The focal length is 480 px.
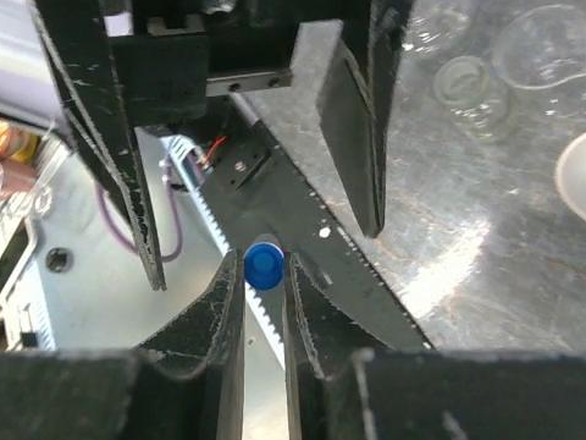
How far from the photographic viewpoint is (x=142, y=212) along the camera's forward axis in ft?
0.537

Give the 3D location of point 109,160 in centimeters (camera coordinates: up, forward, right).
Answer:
(2.0, 15.6, -6.2)

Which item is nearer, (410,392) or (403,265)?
(410,392)

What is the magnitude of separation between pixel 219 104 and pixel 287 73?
1.119ft

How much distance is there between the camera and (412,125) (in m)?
0.425

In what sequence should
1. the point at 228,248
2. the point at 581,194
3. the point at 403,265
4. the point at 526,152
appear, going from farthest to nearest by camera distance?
the point at 228,248, the point at 403,265, the point at 526,152, the point at 581,194

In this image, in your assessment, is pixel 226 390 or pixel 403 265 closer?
pixel 226 390

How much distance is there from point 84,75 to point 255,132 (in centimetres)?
39.6

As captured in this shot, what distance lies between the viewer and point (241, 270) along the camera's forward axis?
126 mm

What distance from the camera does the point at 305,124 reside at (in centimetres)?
49.9

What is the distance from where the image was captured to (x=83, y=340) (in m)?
0.666

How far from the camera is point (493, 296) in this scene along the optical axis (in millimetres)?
361

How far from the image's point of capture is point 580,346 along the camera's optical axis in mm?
324

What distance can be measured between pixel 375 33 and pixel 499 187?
0.784 ft

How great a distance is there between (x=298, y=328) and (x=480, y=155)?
33.8 cm

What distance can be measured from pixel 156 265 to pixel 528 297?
0.282 metres

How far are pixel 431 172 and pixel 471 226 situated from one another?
0.189 ft

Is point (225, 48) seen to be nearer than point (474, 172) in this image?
Yes

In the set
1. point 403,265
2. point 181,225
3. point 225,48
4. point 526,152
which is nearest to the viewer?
point 225,48

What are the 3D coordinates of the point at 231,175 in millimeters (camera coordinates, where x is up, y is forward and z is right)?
(51, 538, -70)

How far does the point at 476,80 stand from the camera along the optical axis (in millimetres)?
396

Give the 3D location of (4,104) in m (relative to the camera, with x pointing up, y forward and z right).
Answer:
(0.177, 0.701, -0.444)

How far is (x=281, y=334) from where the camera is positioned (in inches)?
18.24
